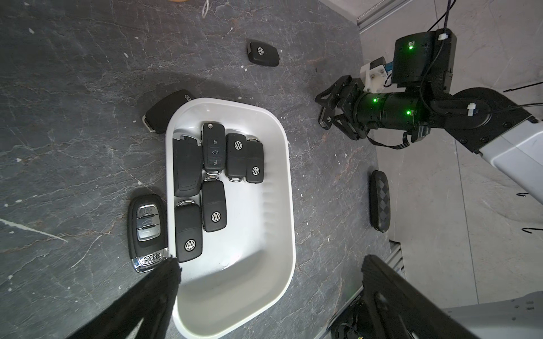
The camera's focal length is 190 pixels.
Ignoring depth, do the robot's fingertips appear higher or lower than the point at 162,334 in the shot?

higher

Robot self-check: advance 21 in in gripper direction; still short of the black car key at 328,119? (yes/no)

no

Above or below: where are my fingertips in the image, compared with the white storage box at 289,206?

below

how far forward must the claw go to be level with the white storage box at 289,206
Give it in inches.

6.4 in

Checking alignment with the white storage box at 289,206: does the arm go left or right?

right

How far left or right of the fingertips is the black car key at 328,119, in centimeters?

13.5 cm right

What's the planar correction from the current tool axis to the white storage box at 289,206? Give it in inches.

1.1 in right, 3.7 in down

